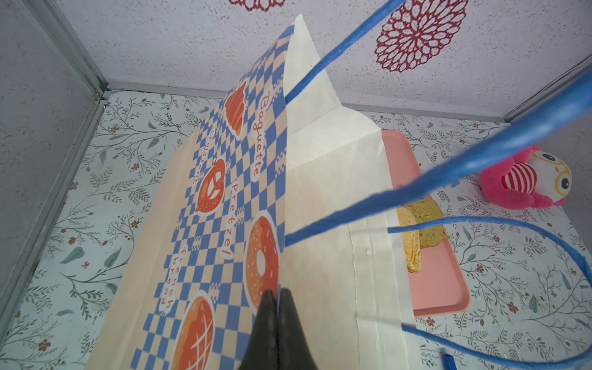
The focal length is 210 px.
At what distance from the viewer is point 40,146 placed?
1.333ft

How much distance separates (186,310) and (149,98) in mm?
516

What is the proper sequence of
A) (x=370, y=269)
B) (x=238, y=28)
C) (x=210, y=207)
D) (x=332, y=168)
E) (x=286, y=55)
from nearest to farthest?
(x=286, y=55) → (x=210, y=207) → (x=370, y=269) → (x=332, y=168) → (x=238, y=28)

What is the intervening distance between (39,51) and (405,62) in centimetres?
78.0

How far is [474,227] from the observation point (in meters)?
0.464

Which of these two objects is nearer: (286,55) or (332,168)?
(286,55)

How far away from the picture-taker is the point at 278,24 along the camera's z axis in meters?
0.430

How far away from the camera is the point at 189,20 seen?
0.418m

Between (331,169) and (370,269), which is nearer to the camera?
(370,269)

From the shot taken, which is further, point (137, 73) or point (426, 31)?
point (137, 73)

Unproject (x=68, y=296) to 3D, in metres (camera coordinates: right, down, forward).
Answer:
(-0.326, 0.165, 0.322)

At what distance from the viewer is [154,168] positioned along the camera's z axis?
0.427 meters

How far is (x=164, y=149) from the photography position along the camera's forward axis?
0.449m

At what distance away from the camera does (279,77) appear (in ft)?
0.427

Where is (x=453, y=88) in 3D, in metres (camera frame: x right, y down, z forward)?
(0.488, -0.246, 0.577)

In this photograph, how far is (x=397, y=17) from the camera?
428 mm

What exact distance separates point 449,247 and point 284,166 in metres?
0.487

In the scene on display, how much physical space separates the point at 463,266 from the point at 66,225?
756mm

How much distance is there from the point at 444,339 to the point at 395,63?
21.72 inches

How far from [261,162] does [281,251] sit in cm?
5.3

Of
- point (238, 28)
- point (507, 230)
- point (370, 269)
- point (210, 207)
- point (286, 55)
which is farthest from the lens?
point (507, 230)

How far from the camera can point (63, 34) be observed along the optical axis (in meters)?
0.413

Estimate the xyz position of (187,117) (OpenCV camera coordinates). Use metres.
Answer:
(-0.214, -0.145, 0.490)
